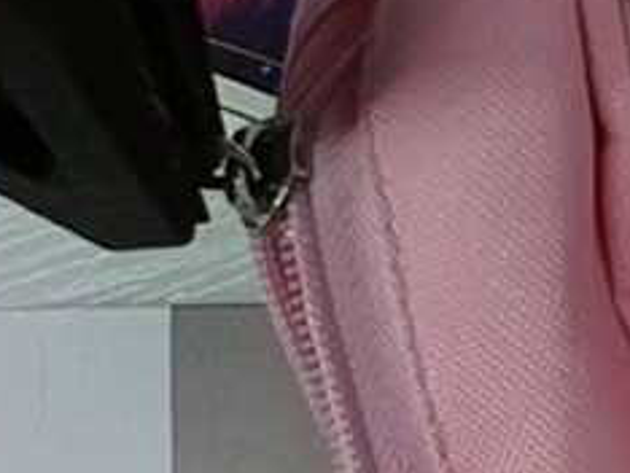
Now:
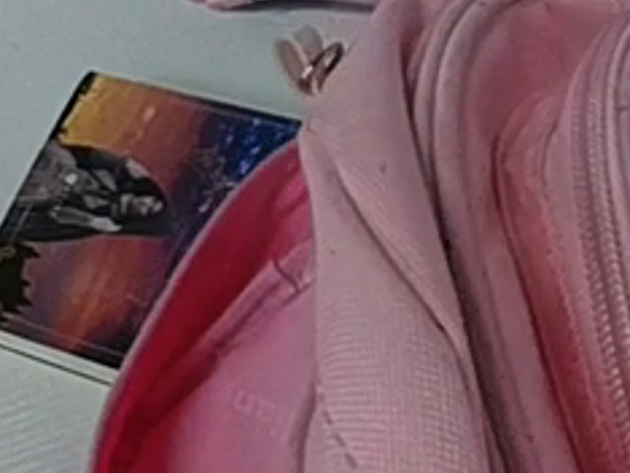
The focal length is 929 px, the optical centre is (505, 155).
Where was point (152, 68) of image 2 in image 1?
out of view
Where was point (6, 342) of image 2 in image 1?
hidden
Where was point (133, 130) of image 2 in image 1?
out of view
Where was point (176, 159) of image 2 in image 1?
out of view
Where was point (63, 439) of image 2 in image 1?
hidden
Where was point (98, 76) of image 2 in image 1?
out of view
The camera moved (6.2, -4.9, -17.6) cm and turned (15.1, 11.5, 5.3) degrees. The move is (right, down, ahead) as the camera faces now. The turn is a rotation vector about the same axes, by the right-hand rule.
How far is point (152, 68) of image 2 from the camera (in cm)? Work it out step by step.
In image 1: out of view, so can't triangulate
Depth ≈ 47.6 cm
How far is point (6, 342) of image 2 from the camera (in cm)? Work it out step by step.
In image 1: hidden, so can't triangulate
Depth ≈ 36.8 cm
